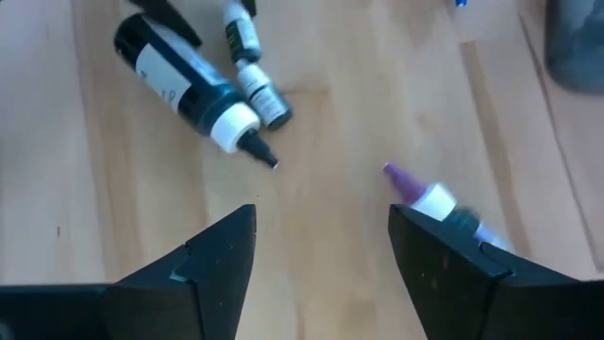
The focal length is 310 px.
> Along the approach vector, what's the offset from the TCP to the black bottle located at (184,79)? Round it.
8 centimetres
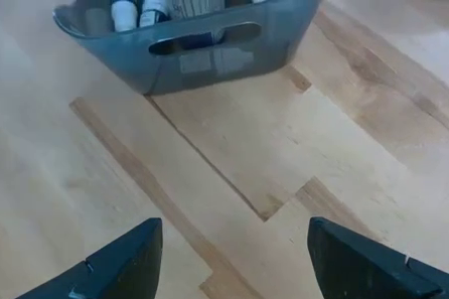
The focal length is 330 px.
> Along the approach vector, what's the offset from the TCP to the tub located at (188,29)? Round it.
7 centimetres
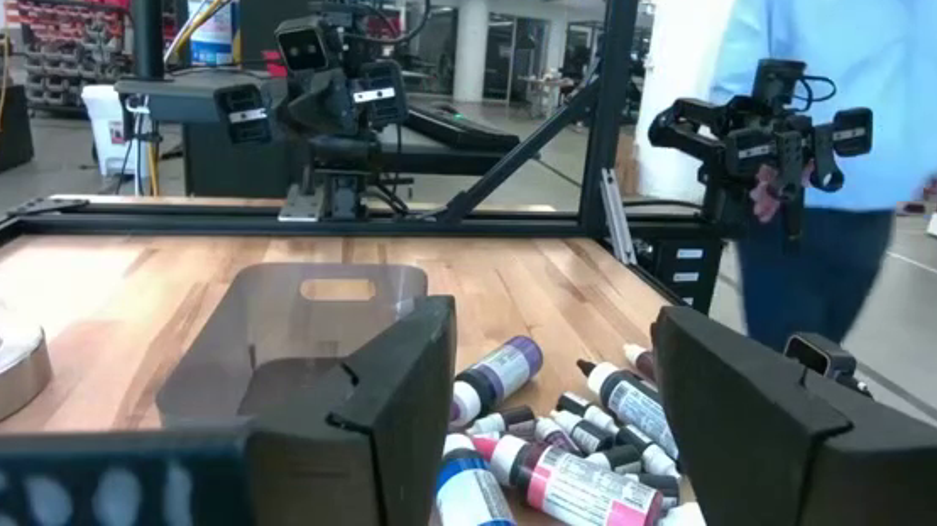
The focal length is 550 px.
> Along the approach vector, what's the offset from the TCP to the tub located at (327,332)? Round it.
27 centimetres
